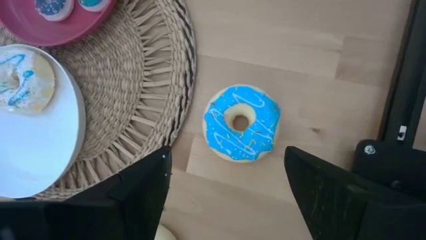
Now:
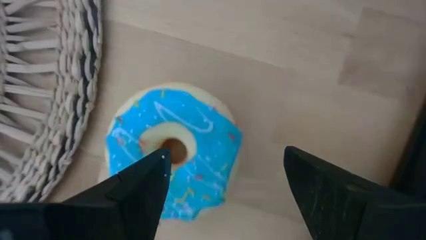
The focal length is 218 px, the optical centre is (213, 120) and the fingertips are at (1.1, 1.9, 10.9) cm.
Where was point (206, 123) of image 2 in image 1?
[261, 102]
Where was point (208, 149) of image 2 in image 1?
[262, 116]
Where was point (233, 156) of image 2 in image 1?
[276, 119]
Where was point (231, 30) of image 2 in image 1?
[268, 53]
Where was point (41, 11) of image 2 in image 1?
[162, 53]
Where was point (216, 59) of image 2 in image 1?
[261, 70]
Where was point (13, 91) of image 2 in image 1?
[145, 97]
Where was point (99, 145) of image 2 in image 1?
[193, 125]
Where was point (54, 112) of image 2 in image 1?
[168, 107]
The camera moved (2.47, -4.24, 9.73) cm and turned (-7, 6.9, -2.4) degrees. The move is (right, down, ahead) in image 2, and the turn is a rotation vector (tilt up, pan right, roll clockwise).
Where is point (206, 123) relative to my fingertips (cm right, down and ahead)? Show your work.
In image 1: (261, 102)
Lens distortion: small
Without the rotation = (261, 102) rotated by (7, -6.9, 2.4) degrees = (236, 77)
Parallax in y = 77 - 123 = -46 px
Pixels from centre = 77 - 120 = -43 px
Depth = (focal length * move down - pixels from centre * move ahead) / parallax = (218 * (-4.24) - (-43) * 9.73) / (-46) = (-924.32 - (-418.39)) / (-46) = -505.93 / (-46) = 11.0 cm
Right of the camera = (x - centre x) * depth / focal length = (206 - 213) * 11.0 / 218 = -0.4 cm
Down from the camera = (y - centre y) * depth / focal length = (123 - 120) * 11.0 / 218 = 0.2 cm
From the fingertips = (right, down, depth) - fingertips = (-0.4, 0.2, 11.0) - (1.1, 1.9, 10.9) = (-1.5, -1.7, 0.1) cm
Between the fingers? maybe
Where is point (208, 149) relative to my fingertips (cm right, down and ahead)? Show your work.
In image 1: (262, 116)
Lens distortion: small
Without the rotation = (262, 116) rotated by (7, -6.9, 2.4) degrees = (236, 91)
Parallax in y = 91 - 149 = -58 px
Pixels from centre = 91 - 120 = -29 px
Depth = (focal length * move down - pixels from centre * move ahead) / parallax = (218 * (-4.24) - (-29) * 9.73) / (-58) = (-924.32 - (-282.17)) / (-58) = -642.15 / (-58) = 11.1 cm
Right of the camera = (x - centre x) * depth / focal length = (208 - 213) * 11.1 / 218 = -0.3 cm
Down from the camera = (y - centre y) * depth / focal length = (149 - 120) * 11.1 / 218 = 1.5 cm
From the fingertips = (right, down, depth) - fingertips = (-0.3, 1.5, 11.1) - (1.1, 1.9, 10.9) = (-1.4, -0.4, 0.2) cm
Between the fingers? yes
